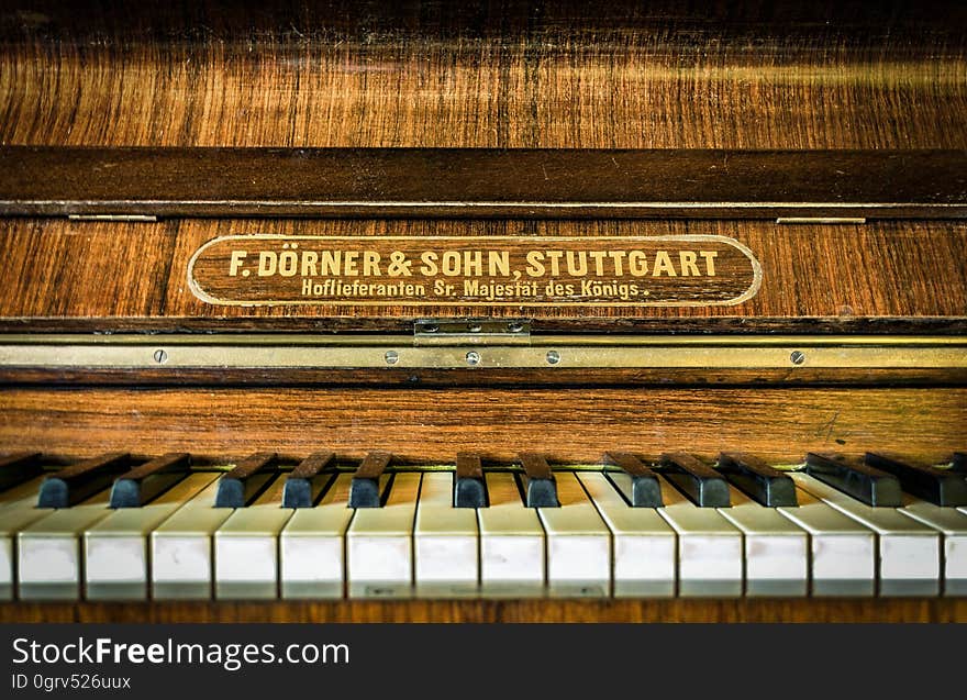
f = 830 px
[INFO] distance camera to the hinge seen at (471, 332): 385 millimeters.
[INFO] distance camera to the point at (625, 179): 403 millimeters.
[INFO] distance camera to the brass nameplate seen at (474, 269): 394 millimeters.
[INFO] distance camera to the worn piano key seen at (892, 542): 313 millimeters.
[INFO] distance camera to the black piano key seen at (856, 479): 350 millimeters.
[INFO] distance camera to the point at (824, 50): 425 millimeters.
